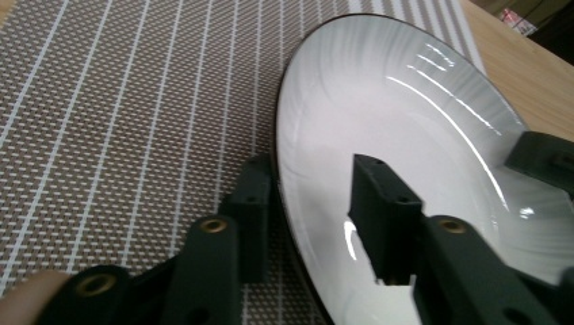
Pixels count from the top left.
Let me check the distance from pixel 377,133 to the white plate near 408,136.
Answer: 2.5 cm
Check which of pixel 95,225 and pixel 335,167 is farther from the camera.
Answer: pixel 335,167
